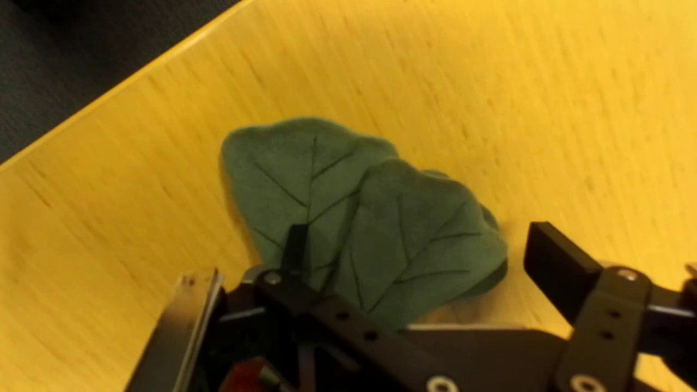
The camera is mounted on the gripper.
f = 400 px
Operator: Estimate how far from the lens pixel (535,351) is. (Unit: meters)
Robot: Approximately 0.09 m.
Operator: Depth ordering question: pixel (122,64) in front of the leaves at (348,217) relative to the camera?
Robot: no
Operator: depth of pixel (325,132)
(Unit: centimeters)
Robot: Looks like 15 cm.
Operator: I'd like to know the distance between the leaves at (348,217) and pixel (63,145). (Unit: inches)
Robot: It comes to 4 in.
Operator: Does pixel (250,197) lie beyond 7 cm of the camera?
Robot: yes
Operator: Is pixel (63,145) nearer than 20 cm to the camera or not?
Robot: yes
